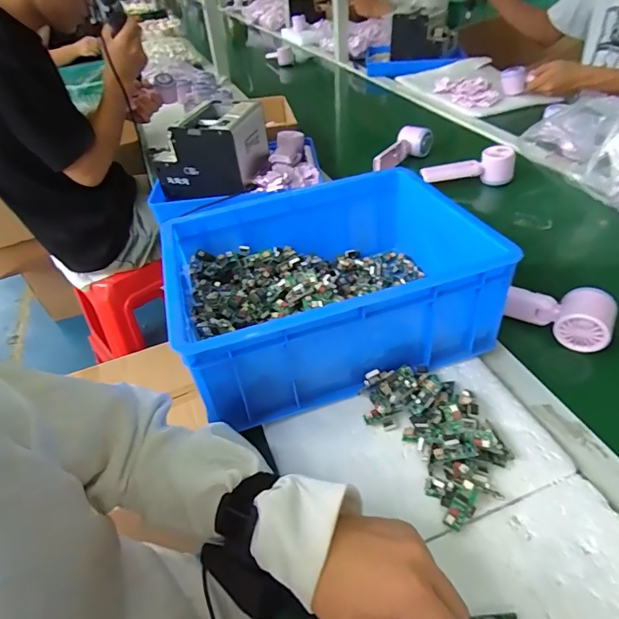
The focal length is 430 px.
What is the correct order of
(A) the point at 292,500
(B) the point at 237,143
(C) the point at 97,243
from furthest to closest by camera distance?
(C) the point at 97,243, (B) the point at 237,143, (A) the point at 292,500

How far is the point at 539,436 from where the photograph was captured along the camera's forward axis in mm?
410

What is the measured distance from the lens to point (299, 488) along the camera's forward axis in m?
0.319

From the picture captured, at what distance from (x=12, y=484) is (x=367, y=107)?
5.653 feet

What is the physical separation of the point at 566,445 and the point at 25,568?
432mm

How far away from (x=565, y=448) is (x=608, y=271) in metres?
0.465

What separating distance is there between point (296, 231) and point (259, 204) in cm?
6.4

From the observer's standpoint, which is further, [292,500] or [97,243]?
[97,243]

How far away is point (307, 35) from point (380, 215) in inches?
63.43

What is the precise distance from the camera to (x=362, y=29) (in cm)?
146.9

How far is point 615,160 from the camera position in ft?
2.177

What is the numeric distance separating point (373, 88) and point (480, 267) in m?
1.249

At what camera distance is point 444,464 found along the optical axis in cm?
38.3

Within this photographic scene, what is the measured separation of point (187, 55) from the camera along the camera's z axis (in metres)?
1.560

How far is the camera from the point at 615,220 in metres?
0.705

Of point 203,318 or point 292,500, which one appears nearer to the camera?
point 292,500

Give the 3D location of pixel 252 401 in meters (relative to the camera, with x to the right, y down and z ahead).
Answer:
(-0.056, 0.090, 0.423)

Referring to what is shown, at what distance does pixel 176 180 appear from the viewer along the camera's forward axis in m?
0.792

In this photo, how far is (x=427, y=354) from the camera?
0.465m

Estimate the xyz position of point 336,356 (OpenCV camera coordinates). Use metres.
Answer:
(0.027, 0.046, 0.425)

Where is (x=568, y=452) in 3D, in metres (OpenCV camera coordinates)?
(0.240, 0.132, 0.401)

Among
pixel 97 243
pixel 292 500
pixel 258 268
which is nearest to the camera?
pixel 292 500

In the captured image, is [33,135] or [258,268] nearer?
[258,268]
